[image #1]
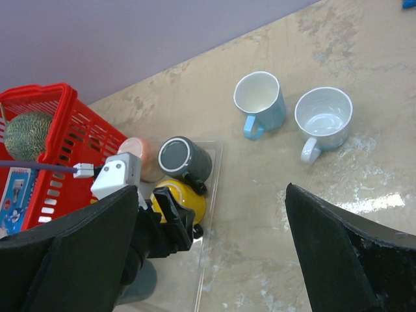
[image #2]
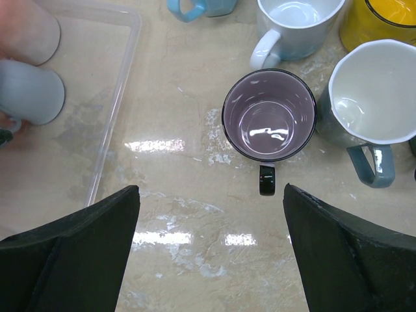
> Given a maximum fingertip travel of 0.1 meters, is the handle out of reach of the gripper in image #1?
yes
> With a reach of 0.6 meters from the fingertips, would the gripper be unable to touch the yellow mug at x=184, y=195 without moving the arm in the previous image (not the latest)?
no
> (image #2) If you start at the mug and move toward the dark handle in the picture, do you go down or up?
down
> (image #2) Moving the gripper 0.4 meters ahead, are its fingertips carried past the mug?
yes
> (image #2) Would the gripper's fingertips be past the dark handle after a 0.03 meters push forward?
no
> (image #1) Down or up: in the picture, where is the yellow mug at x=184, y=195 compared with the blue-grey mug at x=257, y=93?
down
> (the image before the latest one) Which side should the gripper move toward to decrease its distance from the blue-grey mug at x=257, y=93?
right
